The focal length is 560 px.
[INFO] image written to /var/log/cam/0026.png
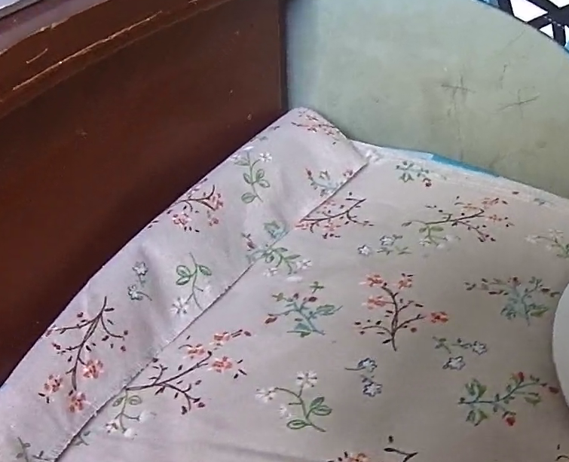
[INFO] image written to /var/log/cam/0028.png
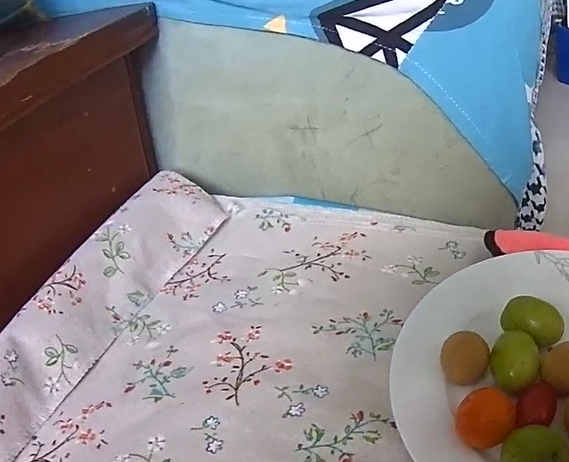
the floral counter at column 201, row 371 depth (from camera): 32.9 cm
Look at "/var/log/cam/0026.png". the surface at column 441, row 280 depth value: 33.4 cm
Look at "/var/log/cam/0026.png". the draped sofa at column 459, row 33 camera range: 40.1 cm
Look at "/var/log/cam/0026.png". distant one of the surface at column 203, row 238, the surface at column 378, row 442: The surface at column 203, row 238
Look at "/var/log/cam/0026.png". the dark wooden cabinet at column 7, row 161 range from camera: 24.3 cm
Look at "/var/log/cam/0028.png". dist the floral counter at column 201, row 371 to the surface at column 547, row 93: 163.0 cm
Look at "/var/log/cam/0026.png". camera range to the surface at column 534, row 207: 40.3 cm
